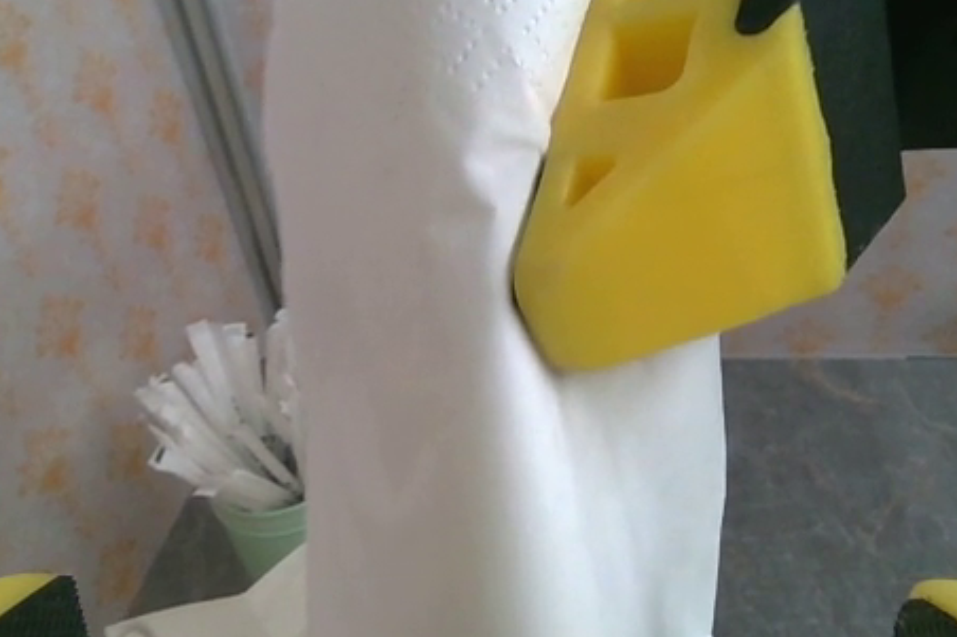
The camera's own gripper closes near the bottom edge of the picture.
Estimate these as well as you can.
Query: Determine the vertical component, in the gripper camera image, of the white napkin @ x=485, y=434's offset from the gripper's pointing line. In cm, please. No need to be exact.
Result: Up by 2 centimeters
